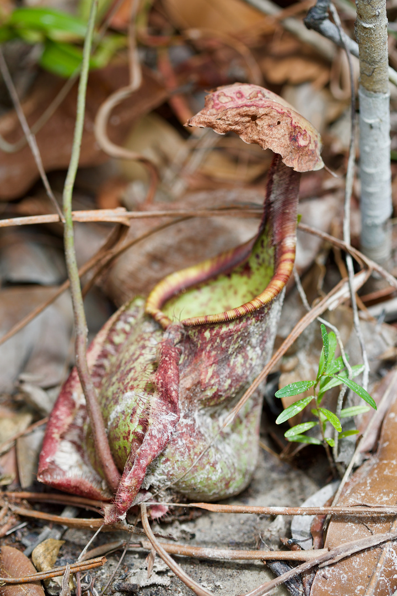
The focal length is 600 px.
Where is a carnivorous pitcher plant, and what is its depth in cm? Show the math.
Pixel: (189, 342)
Edge pixels: (110, 521), (297, 113)
Apparent size = sqrt((297 - 110)^2 + (521 - 113)^2) = 449 px
True size: about 12.5 cm
Distance from the camera = focal length * true size / apparent size = 600 * 12.5 / 449 = 16.7 cm
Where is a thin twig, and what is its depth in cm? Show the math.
Pixel: (347, 196)
Edge pixels: (332, 5), (365, 387)
Apparent size = sqrt((365 - 332)^2 + (387 - 5)^2) = 383 px
True size: about 11.8 cm
Distance from the camera = focal length * true size / apparent size = 600 * 11.8 / 383 = 18.5 cm
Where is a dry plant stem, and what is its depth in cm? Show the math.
Pixel: (210, 552)
Edge pixels: (92, 549), (324, 551)
Apparent size = sqrt((324 - 92)^2 + (551 - 549)^2) = 232 px
True size: about 5.8 cm
Distance from the camera = focal length * true size / apparent size = 600 * 5.8 / 232 = 15.0 cm
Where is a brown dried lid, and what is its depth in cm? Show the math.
Pixel: (262, 123)
Edge pixels: (206, 97), (320, 150)
Apparent size = sqrt((320 - 206)^2 + (150 - 97)^2) = 126 px
True size: about 3.3 cm
Distance from the camera = focal length * true size / apparent size = 600 * 3.3 / 126 = 15.7 cm
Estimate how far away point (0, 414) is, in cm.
20.9
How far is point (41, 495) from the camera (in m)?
0.178
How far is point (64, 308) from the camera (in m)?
0.245
